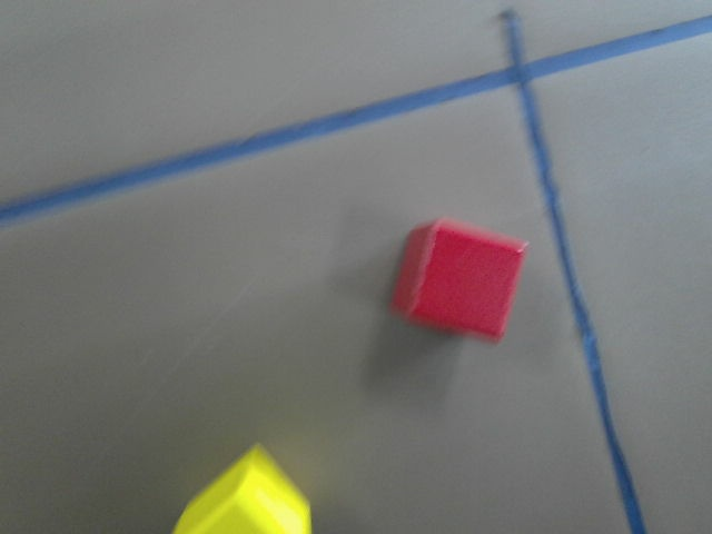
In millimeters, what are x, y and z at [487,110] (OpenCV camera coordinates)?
(77, -93, 303)

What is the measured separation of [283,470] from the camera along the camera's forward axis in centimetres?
28.8

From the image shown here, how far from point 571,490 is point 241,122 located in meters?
0.289

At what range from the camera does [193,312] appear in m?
0.282

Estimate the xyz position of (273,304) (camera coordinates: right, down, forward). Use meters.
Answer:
(-0.046, 0.019, 0.287)

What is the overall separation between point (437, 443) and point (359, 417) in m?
0.049

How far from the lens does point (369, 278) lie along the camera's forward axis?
0.294 metres

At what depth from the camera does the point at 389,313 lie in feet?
0.971

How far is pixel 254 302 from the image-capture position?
0.938 ft

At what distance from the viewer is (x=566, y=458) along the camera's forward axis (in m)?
0.311

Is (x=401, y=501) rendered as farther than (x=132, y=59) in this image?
Yes

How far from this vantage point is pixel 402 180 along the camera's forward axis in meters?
0.296

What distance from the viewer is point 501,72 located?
30.4cm

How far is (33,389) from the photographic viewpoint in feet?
0.891

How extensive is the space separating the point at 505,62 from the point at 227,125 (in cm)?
16.5

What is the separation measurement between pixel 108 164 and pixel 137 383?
11.8cm

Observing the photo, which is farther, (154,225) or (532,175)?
(532,175)

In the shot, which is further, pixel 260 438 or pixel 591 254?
pixel 591 254

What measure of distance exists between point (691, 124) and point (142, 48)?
1.073ft

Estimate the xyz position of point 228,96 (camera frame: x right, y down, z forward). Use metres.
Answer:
(-0.070, -0.095, 0.283)

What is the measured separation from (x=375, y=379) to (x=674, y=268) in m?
0.198
